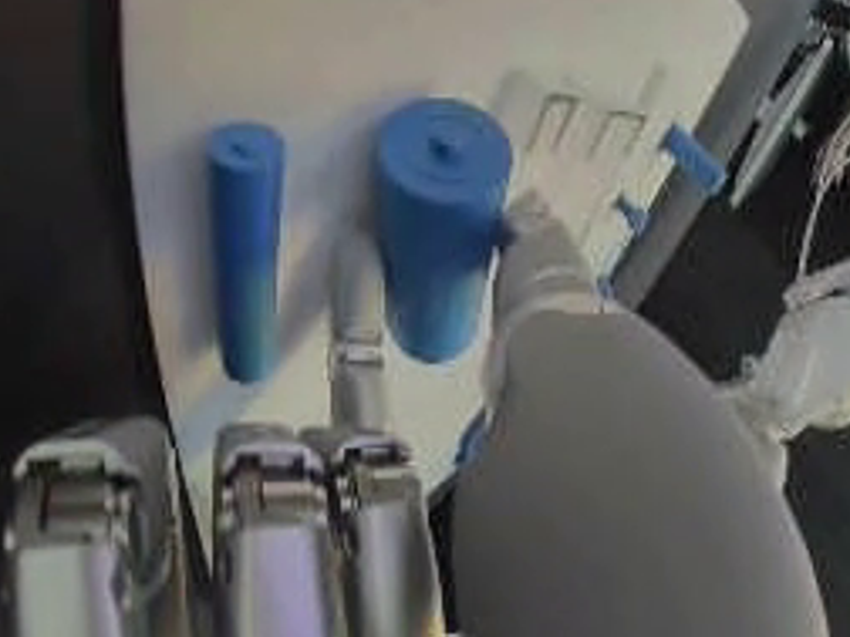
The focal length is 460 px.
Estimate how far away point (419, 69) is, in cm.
10.4
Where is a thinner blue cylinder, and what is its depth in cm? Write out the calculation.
Position in the image: (244, 247)
Endpoints: (246, 123), (246, 382)
Apparent size = 382 − 123 = 259 px
True size ≈ 4.9 cm
Distance = focal length × true size / apparent size = 460 × 4.9 / 259 = 8.7 cm
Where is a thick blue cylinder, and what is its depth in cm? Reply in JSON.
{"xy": [440, 210], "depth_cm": 10.2}
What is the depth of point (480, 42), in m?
0.110
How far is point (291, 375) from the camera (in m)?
0.147
